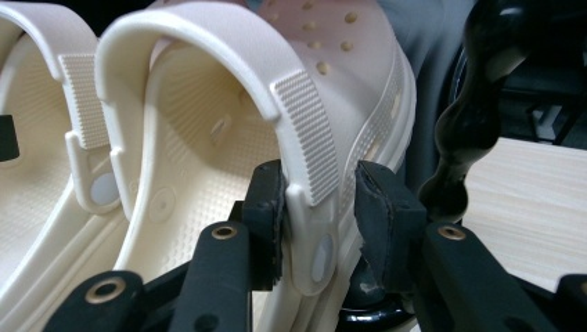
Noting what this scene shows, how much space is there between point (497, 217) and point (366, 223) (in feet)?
0.98

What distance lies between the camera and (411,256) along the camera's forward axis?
7.4cm

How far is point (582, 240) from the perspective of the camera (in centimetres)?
28.7

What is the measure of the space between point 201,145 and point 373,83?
10.6 centimetres

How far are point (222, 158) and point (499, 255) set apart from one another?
0.886 feet

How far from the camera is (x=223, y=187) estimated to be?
0.610 ft

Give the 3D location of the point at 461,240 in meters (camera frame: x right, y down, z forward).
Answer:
(0.038, 0.017, 0.067)

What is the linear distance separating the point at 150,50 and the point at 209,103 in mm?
57

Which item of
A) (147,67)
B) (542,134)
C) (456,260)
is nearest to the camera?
(456,260)

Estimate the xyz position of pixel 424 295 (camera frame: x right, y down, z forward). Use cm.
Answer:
(3.0, 3.0, 6.9)

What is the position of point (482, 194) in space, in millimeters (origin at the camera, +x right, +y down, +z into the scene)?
(217, 33, 342)

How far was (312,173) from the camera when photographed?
0.09 meters

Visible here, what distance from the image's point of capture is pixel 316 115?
92mm

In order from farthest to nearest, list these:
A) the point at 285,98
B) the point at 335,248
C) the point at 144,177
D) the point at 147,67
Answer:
the point at 144,177, the point at 147,67, the point at 335,248, the point at 285,98

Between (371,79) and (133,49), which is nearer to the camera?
(133,49)

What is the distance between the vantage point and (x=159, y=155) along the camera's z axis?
0.535ft

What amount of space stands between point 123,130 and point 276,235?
10.9 cm

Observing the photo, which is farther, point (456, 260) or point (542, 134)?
point (542, 134)

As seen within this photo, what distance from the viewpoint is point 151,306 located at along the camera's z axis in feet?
0.20

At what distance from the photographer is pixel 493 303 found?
0.05 meters

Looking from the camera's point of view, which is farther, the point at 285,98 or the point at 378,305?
the point at 378,305

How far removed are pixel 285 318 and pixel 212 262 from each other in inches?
2.15

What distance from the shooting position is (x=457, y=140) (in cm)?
9.1
